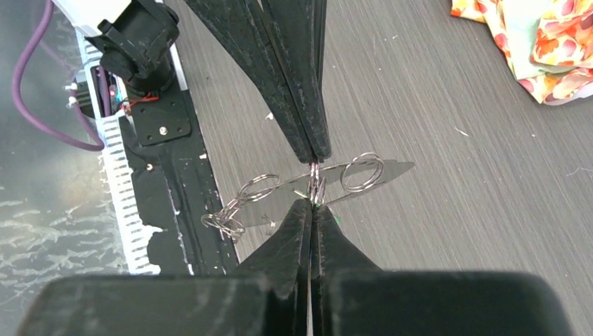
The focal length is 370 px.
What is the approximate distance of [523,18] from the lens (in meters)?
0.573

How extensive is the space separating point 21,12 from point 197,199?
37.2 cm

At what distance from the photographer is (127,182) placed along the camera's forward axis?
0.497 m

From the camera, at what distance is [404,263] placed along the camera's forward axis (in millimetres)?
502

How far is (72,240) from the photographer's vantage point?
18.59 inches

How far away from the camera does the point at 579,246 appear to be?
530 millimetres

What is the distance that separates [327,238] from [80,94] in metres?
0.530

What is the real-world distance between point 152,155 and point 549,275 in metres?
0.583

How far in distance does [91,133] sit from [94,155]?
0.029 metres

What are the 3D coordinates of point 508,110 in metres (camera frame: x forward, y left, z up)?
(0.580, -0.343, 0.092)

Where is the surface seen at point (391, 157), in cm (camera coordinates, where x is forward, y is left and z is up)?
(54.1, -14.0, 1.5)

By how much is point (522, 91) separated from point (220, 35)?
2.056 ft

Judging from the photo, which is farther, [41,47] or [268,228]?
[41,47]

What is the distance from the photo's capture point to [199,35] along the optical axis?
1.857 feet

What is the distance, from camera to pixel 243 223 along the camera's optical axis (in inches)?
19.61

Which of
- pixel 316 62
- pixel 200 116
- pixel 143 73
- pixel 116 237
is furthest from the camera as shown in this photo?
pixel 200 116

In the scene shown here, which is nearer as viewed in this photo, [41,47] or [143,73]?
[143,73]

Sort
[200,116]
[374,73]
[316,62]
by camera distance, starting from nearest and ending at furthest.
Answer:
[316,62] < [200,116] < [374,73]

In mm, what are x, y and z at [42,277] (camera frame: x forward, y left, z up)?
(459, 301, -130)

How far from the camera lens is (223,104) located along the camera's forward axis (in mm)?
539

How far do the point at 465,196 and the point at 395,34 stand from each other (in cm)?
28.2

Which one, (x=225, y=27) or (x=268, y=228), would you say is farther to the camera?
(x=268, y=228)

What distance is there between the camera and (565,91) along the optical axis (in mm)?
542
